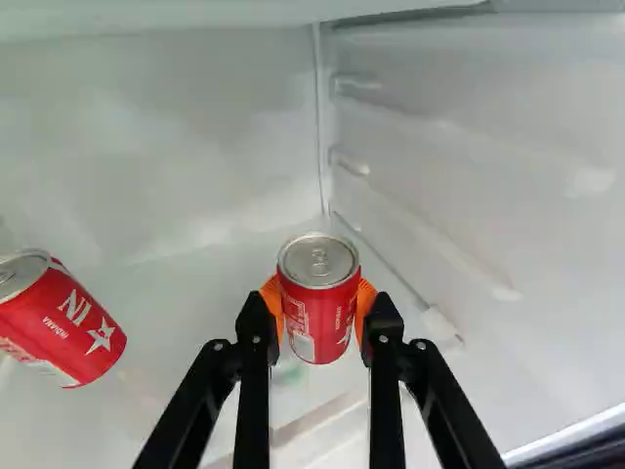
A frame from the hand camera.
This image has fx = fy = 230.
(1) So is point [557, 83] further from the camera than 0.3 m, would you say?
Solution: no
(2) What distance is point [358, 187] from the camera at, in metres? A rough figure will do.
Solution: 0.30 m
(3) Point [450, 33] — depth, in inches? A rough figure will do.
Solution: 6 in
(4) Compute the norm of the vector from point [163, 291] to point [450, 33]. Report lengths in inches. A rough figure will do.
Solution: 14 in
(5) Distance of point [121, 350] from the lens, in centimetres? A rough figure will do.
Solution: 20 cm
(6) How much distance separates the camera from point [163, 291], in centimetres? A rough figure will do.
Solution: 27 cm
